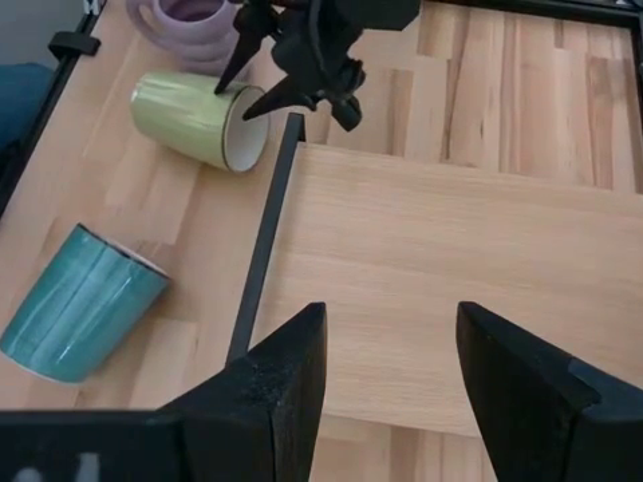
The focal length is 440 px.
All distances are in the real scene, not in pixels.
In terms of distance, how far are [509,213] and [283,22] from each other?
245 millimetres

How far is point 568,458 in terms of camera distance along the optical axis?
58mm

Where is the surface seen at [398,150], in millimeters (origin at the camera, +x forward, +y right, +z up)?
(517, 93, 108)

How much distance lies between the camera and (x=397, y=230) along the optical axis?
31.9 cm

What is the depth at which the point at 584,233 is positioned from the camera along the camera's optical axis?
1.035ft

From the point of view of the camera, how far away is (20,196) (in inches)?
19.73

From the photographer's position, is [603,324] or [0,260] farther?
[0,260]

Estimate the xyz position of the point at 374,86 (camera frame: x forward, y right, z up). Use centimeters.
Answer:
(55.3, 6.9, 19.8)

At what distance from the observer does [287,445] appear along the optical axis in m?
0.069

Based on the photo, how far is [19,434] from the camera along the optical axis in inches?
1.44

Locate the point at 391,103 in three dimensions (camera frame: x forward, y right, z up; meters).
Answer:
(0.542, 0.089, 0.173)

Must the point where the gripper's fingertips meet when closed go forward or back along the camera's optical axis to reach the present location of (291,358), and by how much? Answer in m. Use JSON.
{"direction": "back", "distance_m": 0.033}

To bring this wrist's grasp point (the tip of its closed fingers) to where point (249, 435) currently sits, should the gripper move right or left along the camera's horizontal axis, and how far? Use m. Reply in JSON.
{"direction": "left", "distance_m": 0.028}

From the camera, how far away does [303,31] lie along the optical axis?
0.350 metres

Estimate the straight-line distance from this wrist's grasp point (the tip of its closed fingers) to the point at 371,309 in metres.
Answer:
0.193

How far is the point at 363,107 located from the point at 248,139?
0.156m

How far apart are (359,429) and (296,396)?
366 mm

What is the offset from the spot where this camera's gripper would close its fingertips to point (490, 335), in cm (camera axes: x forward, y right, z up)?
(-2.5, 1.4, 0.0)

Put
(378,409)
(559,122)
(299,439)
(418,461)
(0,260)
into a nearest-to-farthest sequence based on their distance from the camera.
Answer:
(299,439) → (378,409) → (418,461) → (0,260) → (559,122)

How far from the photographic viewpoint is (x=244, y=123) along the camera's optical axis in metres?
0.462

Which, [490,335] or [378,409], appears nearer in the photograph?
[490,335]

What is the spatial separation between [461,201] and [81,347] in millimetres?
333

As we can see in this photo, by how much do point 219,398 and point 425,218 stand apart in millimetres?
280

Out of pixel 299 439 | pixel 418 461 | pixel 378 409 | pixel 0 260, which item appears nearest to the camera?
pixel 299 439

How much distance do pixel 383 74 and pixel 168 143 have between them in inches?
11.03

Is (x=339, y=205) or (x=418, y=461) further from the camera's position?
(x=418, y=461)

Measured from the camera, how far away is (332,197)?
33.0 centimetres
